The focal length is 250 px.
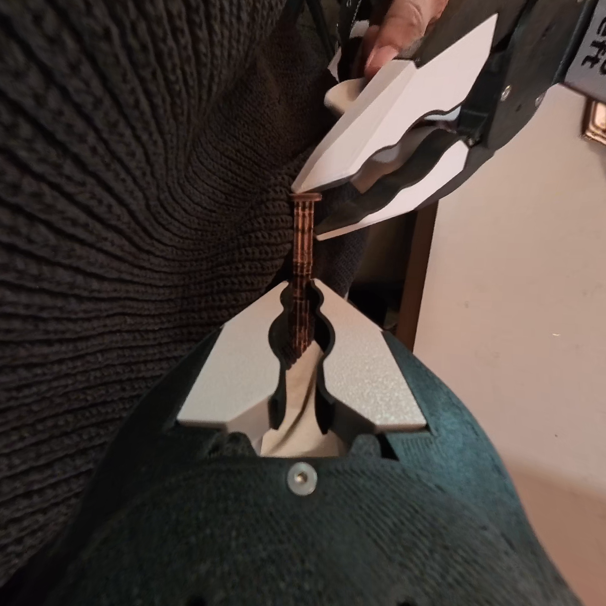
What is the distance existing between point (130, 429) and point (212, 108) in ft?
0.387

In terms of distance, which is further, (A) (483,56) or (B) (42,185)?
(A) (483,56)

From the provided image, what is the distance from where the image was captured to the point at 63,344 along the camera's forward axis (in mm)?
78

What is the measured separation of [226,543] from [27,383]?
7.4 centimetres

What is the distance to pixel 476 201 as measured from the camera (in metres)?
0.216

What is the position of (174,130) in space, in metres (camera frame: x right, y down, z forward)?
(-0.042, -0.056, 0.083)

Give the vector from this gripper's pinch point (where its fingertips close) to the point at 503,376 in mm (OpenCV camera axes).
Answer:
(152, 70, 40)

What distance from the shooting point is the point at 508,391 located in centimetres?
19.1

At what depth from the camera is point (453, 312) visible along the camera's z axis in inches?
7.74

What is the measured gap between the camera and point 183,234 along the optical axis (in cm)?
10.9

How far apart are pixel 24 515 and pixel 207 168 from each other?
5.30 inches

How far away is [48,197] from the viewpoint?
62 millimetres

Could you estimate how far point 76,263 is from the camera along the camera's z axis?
0.075 meters

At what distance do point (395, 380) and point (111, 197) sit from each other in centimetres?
10.1

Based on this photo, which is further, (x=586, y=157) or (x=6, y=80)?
(x=586, y=157)

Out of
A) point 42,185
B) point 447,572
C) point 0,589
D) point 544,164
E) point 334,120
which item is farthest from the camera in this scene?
point 544,164

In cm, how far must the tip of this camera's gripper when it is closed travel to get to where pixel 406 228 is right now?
17.2

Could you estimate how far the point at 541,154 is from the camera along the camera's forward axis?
0.234 m

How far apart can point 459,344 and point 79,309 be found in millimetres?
222

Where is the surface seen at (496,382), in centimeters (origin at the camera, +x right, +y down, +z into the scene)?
(14.6, 6.0, 19.1)

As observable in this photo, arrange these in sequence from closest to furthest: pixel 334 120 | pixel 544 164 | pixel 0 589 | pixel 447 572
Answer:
pixel 447 572 → pixel 0 589 → pixel 334 120 → pixel 544 164

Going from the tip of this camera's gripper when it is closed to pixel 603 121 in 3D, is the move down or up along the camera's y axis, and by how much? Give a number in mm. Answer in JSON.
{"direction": "up", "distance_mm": 154}

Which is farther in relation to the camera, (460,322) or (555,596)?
(460,322)

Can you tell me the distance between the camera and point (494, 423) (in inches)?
7.30

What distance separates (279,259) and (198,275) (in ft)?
0.132

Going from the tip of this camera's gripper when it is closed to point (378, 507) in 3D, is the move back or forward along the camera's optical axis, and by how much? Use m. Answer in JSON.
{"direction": "back", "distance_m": 0.107}

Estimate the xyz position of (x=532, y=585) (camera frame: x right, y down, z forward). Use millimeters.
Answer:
(35, 43, 38)
